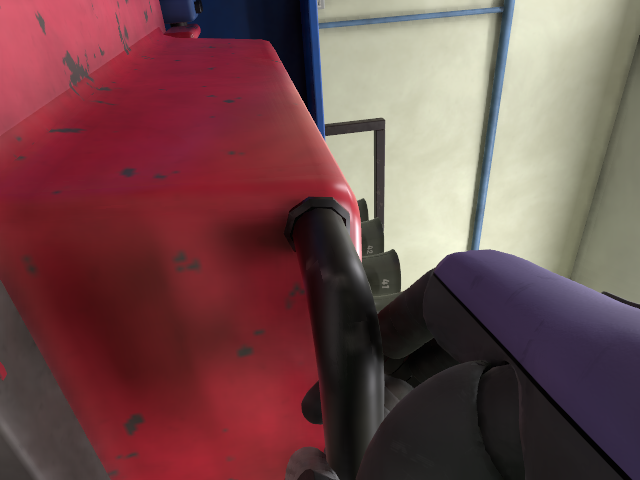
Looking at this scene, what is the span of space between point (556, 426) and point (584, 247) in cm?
303.2

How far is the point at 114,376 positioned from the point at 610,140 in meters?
2.776

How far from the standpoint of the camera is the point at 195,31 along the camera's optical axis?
21.20 inches

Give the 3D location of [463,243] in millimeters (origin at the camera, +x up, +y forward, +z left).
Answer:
(-20, 2547, -827)

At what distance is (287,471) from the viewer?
147 millimetres

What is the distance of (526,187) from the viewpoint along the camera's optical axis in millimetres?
2422

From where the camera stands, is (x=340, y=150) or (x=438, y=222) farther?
(x=438, y=222)

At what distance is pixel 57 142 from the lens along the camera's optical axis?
184 millimetres

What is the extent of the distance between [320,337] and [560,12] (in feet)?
7.824

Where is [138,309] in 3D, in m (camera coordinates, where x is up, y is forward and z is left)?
(-0.025, 0.161, 0.066)

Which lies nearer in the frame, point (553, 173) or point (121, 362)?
point (121, 362)

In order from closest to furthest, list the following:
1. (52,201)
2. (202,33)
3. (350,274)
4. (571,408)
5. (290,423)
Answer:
1. (571,408)
2. (350,274)
3. (52,201)
4. (290,423)
5. (202,33)

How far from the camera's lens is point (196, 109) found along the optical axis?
0.241 meters

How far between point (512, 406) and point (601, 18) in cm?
253.7

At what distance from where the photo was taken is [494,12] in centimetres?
191.0

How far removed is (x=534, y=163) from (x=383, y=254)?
1.635 meters

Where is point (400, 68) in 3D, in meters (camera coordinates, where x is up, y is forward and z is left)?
(0.769, 1.983, -0.361)

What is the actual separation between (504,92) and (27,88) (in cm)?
227.5

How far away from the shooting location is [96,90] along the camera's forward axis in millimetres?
260

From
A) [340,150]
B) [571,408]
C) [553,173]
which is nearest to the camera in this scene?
[571,408]

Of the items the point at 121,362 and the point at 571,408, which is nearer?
the point at 571,408

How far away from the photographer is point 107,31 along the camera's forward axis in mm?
311

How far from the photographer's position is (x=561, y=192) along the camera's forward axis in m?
2.478
